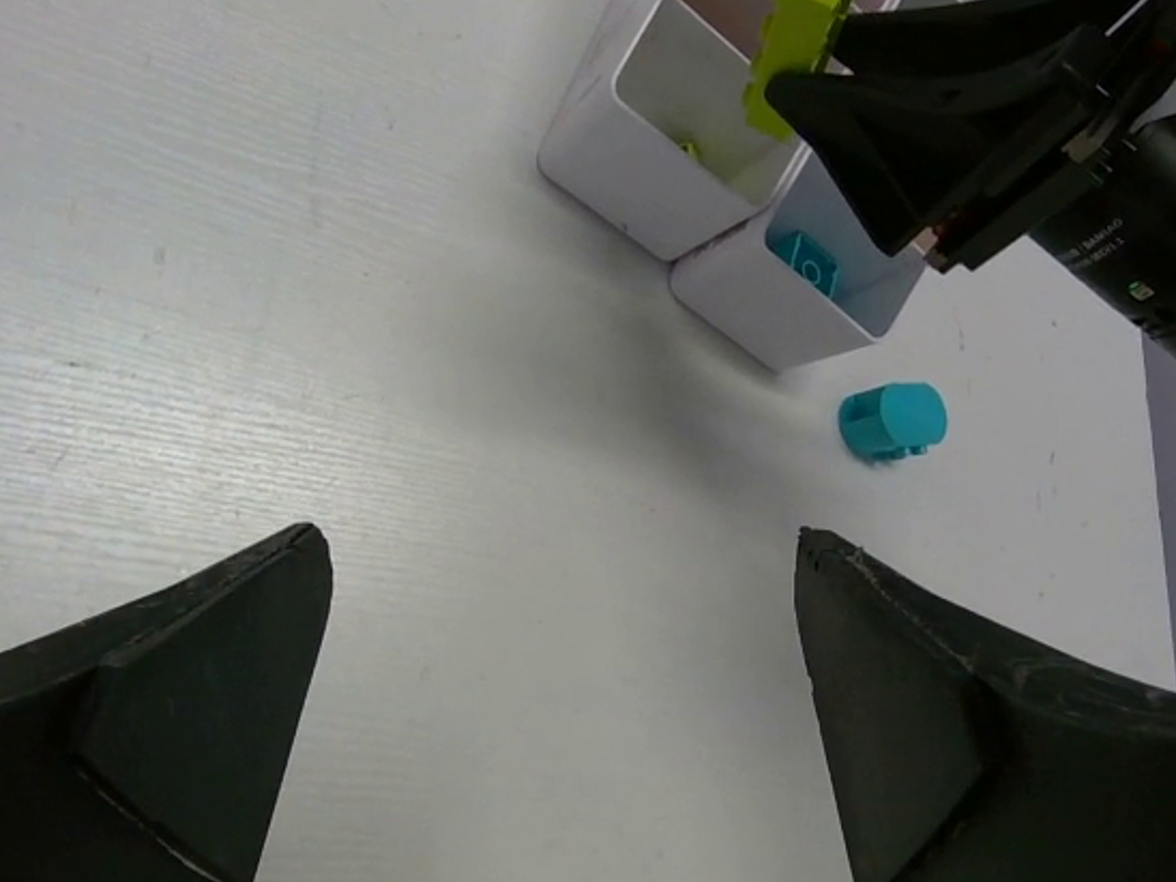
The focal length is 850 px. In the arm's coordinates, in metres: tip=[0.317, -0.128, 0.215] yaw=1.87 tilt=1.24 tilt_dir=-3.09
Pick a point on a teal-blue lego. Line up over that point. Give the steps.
Teal-blue lego: pixel (898, 421)
Going straight down, the gripper lands at: (263, 618)
Gap right in the picture ≈ 0.332 m
Gap up in the picture ≈ 0.125 m
Picture right, in the arm's axes = (cos(yaw), sin(yaw)) = (cos(1.87), sin(1.87)) = (-0.295, 0.956)
Picture up, in the arm's axes = (-sin(yaw), cos(yaw)) = (-0.956, -0.295)
Move = gap right * picture right + gap up * picture up = 0.332 * (-0.295, 0.956) + 0.125 * (-0.956, -0.295) = (-0.217, 0.281) m
Target = tip + move = (0.317, -0.128) + (-0.217, 0.281) = (0.100, 0.153) m
Distance to move = sqrt((-0.217)^2 + 0.281^2) = 0.355 m
Lined up before the move (within 0.02 m)? 0.355 >= 0.02, so no
